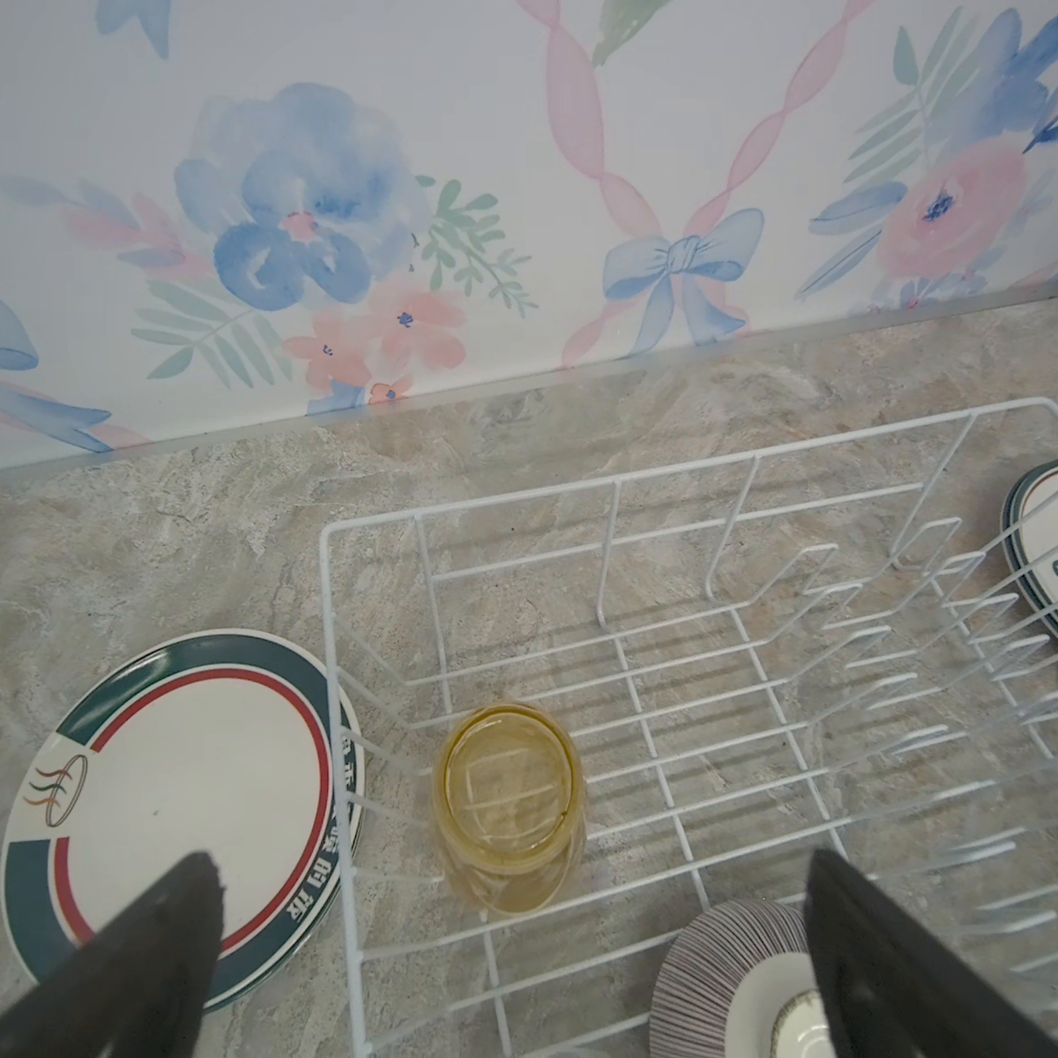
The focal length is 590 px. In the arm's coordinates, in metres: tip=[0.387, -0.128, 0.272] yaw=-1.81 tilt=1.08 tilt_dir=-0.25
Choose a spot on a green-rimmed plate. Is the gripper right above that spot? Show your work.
Green-rimmed plate: at (187, 758)
Where the gripper would land: (500, 959)
Gap right in the image: about -0.177 m
Gap up in the image: about 0.090 m
Image right, in the arm's axes = (cos(yaw), sin(yaw)) = (cos(-1.81), sin(-1.81)) = (-0.237, -0.972)
Image up, in the arm's axes = (-sin(yaw), cos(yaw)) = (0.972, -0.237)
Move = gap right * image right + gap up * image up = -0.177 * (-0.237, -0.972) + 0.090 * (0.972, -0.237) = (0.129, 0.151) m
Target = tip + move = (0.387, -0.128) + (0.129, 0.151) = (0.516, 0.023) m
Distance to move = sqrt(0.129^2 + 0.151^2) = 0.199 m
Lined up (within 0.02 m)? 0.199 >= 0.02, so no
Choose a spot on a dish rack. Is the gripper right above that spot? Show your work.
Dish rack: at (775, 637)
Where the gripper would land: (500, 959)
Gap right in the image: about 0.170 m
Gap up in the image: about 0.153 m
Image right, in the arm's axes = (cos(yaw), sin(yaw)) = (cos(-1.81), sin(-1.81)) = (-0.237, -0.972)
Image up, in the arm's axes = (-sin(yaw), cos(yaw)) = (0.972, -0.237)
Move = gap right * image right + gap up * image up = 0.170 * (-0.237, -0.972) + 0.153 * (0.972, -0.237) = (0.108, -0.202) m
Target = tip + move = (0.387, -0.128) + (0.108, -0.202) = (0.495, -0.330) m
Distance to move = sqrt(0.108^2 + (-0.202)^2) = 0.229 m
Lined up (within 0.02 m)? 0.229 >= 0.02, so no
